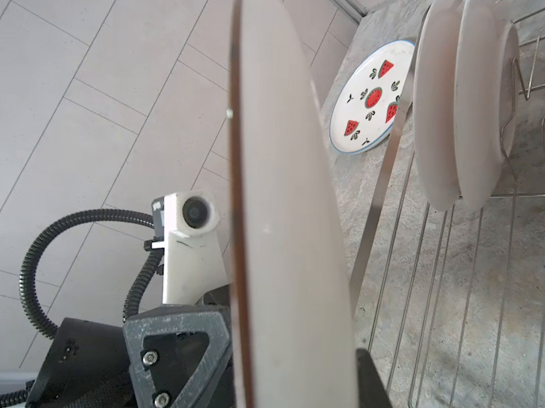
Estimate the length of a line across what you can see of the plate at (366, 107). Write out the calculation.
Actual span ≈ 20.5 cm
Opposite edges: (350, 153), (389, 43)
Span in the image = sqrt((389 - 350)^2 + (153 - 43)^2) = 117 px
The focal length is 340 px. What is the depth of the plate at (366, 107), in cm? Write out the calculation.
Distance = focal length * actual span / span in the image = 340 * 20.5 / 117 = 59.6 cm
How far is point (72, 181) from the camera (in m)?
0.616
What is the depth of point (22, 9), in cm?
55.9
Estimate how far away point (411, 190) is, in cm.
44.5
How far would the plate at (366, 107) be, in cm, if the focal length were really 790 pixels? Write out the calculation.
Distance = focal length * actual span / span in the image = 790 * 20.5 / 117 = 138.4 cm
